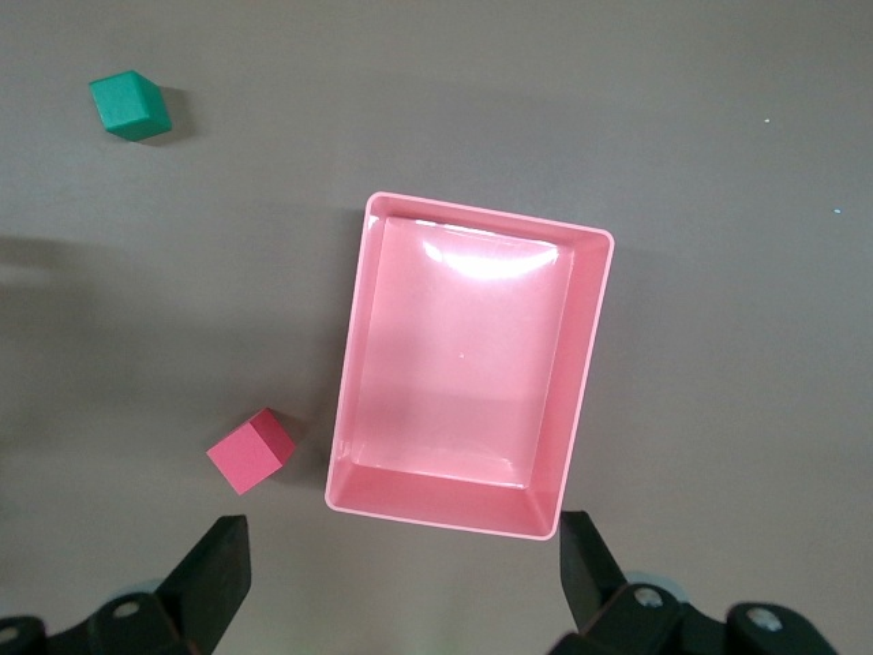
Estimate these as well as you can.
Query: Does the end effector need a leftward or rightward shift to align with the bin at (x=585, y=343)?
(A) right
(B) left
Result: A
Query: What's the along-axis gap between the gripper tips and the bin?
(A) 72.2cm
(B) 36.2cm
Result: B
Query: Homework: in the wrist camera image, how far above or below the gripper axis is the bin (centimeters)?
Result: 0.4cm up
